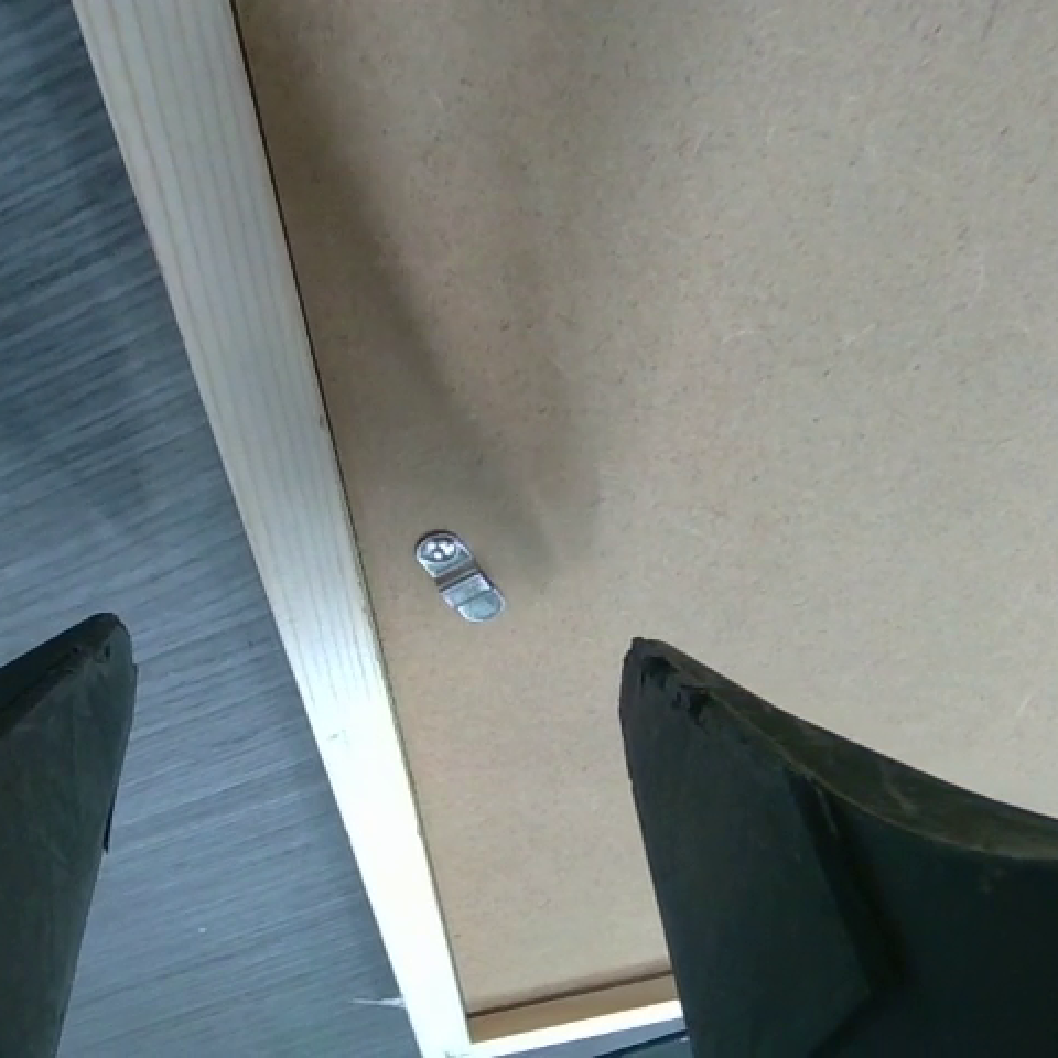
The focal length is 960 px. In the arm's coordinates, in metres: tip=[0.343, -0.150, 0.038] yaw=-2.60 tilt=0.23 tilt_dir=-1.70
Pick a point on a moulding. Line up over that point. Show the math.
Moulding: pixel (298, 486)
Where the gripper would land: (363, 589)
Gap right in the picture ≈ -0.009 m
Gap up in the picture ≈ 0.024 m
Picture right, in the arm's axes = (cos(yaw), sin(yaw)) = (cos(-2.60), sin(-2.60)) = (-0.857, -0.516)
Picture up, in the arm's axes = (-sin(yaw), cos(yaw)) = (0.516, -0.857)
Move = gap right × picture right + gap up × picture up = -0.009 × (-0.857, -0.516) + 0.024 × (0.516, -0.857) = (0.020, -0.016) m
Goal = tip + move = (0.343, -0.150) + (0.020, -0.016) = (0.363, -0.166) m
Length of the move = √(0.020² + (-0.016)²) = 0.026 m
Already lined up (within 0.02 m)? 0.026 ≥ 0.02, so no
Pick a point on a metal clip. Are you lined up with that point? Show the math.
Metal clip: pixel (463, 578)
Where the gripper would land: (363, 589)
Gap right in the picture ≈ 0.020 m
Gap up in the picture ≈ -0.008 m
Picture right, in the arm's axes = (cos(yaw), sin(yaw)) = (cos(-2.60), sin(-2.60)) = (-0.857, -0.516)
Picture up, in the arm's axes = (-sin(yaw), cos(yaw)) = (0.516, -0.857)
Move = gap right × picture right + gap up × picture up = 0.020 × (-0.857, -0.516) + (-0.008) × (0.516, -0.857) = (-0.021, -0.003) m
Goal = tip + move = (0.343, -0.150) + (-0.021, -0.003) = (0.322, -0.153) m
Length of the move = √((-0.021)² + (-0.003)²) = 0.021 m
Lined up (within 0.02 m)? 0.021 ≥ 0.02, so no
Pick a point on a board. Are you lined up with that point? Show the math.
Board: pixel (827, 331)
Where the gripper would land: (363, 589)
Gap right in the picture ≈ 0.076 m
Gap up in the picture ≈ 0.038 m
Picture right, in the arm's axes = (cos(yaw), sin(yaw)) = (cos(-2.60), sin(-2.60)) = (-0.857, -0.516)
Picture up, in the arm's axes = (-sin(yaw), cos(yaw)) = (0.516, -0.857)
Move = gap right × picture right + gap up × picture up = 0.076 × (-0.857, -0.516) + 0.038 × (0.516, -0.857) = (-0.046, -0.072) m
Goal = tip + move = (0.343, -0.150) + (-0.046, -0.072) = (0.297, -0.222) m
Length of the move = √((-0.046)² + (-0.072)²) = 0.085 m
Lined up (within 0.02 m)? 0.085 ≥ 0.02, so no
